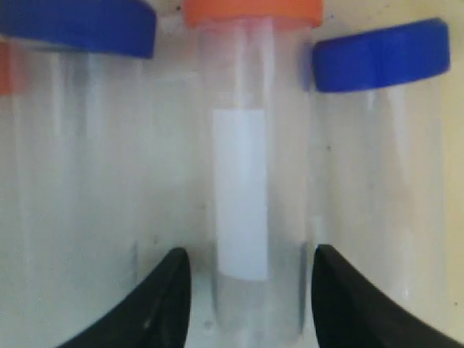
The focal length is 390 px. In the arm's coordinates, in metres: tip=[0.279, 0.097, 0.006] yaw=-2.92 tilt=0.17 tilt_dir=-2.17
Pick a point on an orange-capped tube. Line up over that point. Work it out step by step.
Orange-capped tube: pixel (254, 198)
Going straight down, the gripper lands at: (249, 275)
Gap right in the image ≈ 0.000 m
Gap up in the image ≈ 0.027 m
Image right, in the arm's axes = (cos(yaw), sin(yaw)) = (cos(-2.92), sin(-2.92)) = (-0.976, -0.220)
Image up, in the arm's axes = (-sin(yaw), cos(yaw)) = (0.220, -0.976)
Move = gap right × image right + gap up × image up = 0.000 × (-0.976, -0.220) + 0.027 × (0.220, -0.976) = (0.006, -0.026) m
Goal = tip + move = (0.279, 0.097) + (0.006, -0.026) = (0.285, 0.071) m
Distance to move = √(0.006² + (-0.026)²) = 0.027 m
Lined up to begin with (within 0.02 m)? 0.027 ≥ 0.02, so no
